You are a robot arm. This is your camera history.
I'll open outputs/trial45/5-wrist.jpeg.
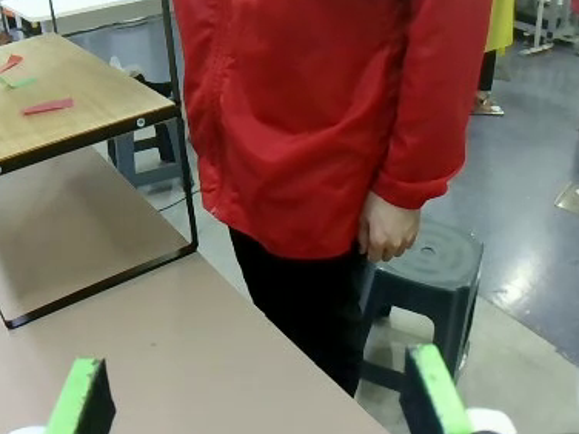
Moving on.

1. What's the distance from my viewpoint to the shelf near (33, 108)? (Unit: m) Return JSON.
{"answer_m": 0.479}
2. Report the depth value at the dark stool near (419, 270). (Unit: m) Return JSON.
{"answer_m": 1.250}
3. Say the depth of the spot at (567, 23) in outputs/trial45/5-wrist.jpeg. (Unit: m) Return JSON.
{"answer_m": 4.478}
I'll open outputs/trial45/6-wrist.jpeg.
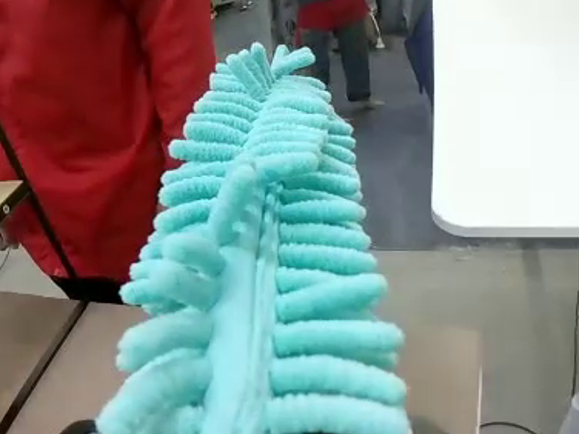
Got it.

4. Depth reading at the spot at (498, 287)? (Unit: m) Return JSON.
{"answer_m": 1.579}
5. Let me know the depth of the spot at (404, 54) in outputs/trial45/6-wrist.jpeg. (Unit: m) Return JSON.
{"answer_m": 3.225}
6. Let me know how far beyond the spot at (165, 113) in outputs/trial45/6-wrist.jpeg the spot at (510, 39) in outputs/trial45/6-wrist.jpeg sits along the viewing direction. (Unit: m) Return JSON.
{"answer_m": 0.292}
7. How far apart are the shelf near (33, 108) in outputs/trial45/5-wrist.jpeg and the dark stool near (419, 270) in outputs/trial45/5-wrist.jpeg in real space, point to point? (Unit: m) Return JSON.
{"answer_m": 0.968}
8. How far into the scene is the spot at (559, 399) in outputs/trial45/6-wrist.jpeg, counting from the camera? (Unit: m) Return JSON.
{"answer_m": 1.228}
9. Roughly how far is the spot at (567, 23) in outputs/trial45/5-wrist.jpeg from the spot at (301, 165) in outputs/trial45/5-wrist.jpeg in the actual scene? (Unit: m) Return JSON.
{"answer_m": 4.959}
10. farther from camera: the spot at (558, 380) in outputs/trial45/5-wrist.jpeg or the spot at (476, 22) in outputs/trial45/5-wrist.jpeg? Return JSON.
{"answer": "spot at (558, 380) in outputs/trial45/5-wrist.jpeg"}
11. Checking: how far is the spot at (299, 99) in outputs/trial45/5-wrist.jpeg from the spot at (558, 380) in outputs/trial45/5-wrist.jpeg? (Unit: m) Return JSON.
{"answer_m": 1.332}
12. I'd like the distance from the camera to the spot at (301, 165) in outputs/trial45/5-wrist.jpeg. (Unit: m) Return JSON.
{"answer_m": 0.602}
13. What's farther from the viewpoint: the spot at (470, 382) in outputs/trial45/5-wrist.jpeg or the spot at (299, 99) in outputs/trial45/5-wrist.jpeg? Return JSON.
{"answer": "spot at (470, 382) in outputs/trial45/5-wrist.jpeg"}
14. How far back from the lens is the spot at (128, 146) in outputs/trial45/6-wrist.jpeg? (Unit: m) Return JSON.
{"answer_m": 0.696}
